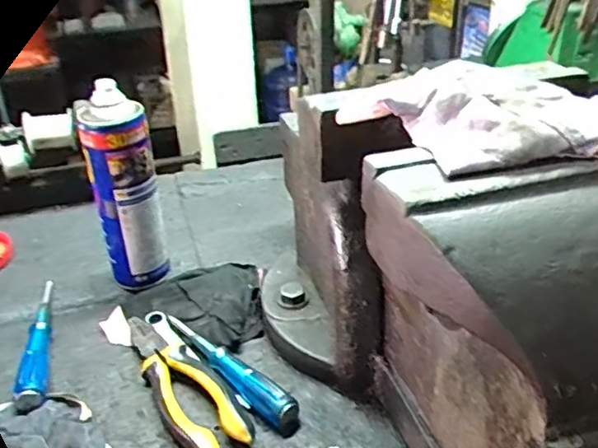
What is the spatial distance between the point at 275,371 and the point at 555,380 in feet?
1.09

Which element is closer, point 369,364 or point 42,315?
point 369,364

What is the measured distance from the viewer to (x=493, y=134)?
0.32 meters

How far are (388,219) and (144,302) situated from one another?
1.431 feet

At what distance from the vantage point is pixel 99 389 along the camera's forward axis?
56.4 centimetres

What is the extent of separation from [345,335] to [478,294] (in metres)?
0.24

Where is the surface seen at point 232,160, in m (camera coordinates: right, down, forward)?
(-0.109, -0.105, 1.009)

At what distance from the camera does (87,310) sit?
2.220 feet

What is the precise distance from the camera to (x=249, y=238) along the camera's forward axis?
2.705 ft

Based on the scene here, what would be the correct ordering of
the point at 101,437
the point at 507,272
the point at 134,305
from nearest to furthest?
1. the point at 507,272
2. the point at 101,437
3. the point at 134,305

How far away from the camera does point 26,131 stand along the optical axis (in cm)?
80.1

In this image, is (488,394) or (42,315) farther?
(42,315)

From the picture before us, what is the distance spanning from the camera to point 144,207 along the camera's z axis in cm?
65.2

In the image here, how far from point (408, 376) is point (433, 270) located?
0.653 feet

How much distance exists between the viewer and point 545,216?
29.5 centimetres

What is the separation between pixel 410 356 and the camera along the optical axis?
0.45 meters

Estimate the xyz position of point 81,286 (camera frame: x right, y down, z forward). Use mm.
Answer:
(-251, 72, 707)

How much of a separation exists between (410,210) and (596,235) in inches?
3.55

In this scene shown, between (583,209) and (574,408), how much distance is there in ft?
0.31

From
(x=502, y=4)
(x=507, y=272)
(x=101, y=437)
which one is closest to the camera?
(x=507, y=272)

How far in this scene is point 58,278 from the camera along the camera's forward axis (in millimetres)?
728

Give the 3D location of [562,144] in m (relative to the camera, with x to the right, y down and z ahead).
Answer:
(0.134, -0.040, 0.311)

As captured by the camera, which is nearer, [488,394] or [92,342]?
[488,394]
